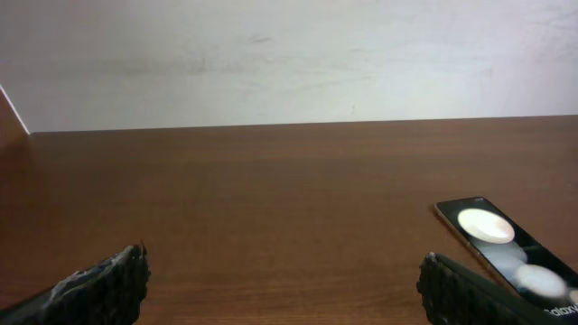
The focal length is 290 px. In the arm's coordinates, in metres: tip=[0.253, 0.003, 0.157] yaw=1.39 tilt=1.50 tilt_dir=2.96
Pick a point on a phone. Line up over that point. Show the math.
Phone: pixel (533, 271)
Where the gripper would land: below the picture
Error right in the picture ≈ 0.227 m
Error up in the picture ≈ 0.125 m
Picture right, in the arm's axes = (cos(yaw), sin(yaw)) = (cos(1.39), sin(1.39)) = (0.180, 0.984)
Picture up, in the arm's axes = (-sin(yaw), cos(yaw)) = (-0.984, 0.180)
Move = error right × picture right + error up × picture up = 0.227 × (0.180, 0.984) + 0.125 × (-0.984, 0.180) = (-0.082, 0.246) m
Goal = tip + move = (0.253, 0.003) + (-0.082, 0.246) = (0.171, 0.249) m
Distance to move = √((-0.082)² + 0.246²) = 0.259 m
Lined up already (within 0.02 m)? 0.259 ≥ 0.02, so no
